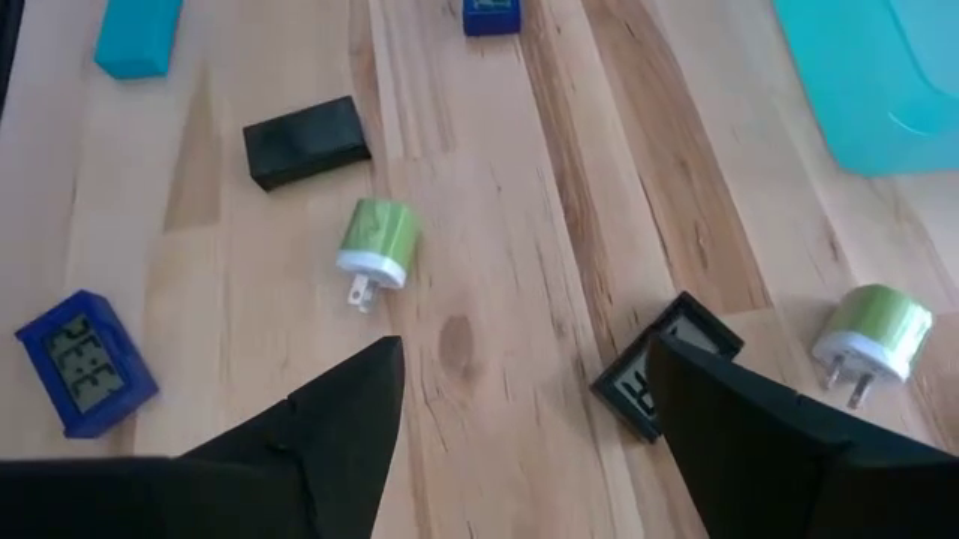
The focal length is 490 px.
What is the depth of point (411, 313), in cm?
24.0
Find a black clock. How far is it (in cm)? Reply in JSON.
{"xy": [631, 387], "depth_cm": 21.1}
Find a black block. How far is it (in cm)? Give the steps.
Position in the image: (307, 141)
Endpoints: (247, 162), (362, 126)
Size in the image = √((362 − 247)² + (162 − 126)²) = 121 px
Actual size ≈ 6.3 cm
Depth = focal length × actual size / size in the image = 490 × 6.3 / 121 = 25.5 cm
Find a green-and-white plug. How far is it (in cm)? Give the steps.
Position in the image: (375, 238)
Endpoints: (359, 308), (391, 201)
Size in the image = √((391 − 359)² + (308 − 201)²) = 112 px
Actual size ≈ 5.3 cm
Depth = focal length × actual size / size in the image = 490 × 5.3 / 112 = 23.2 cm
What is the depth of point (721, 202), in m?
0.253
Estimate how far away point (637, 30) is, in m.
0.293
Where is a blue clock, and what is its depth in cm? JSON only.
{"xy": [83, 364], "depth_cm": 22.4}
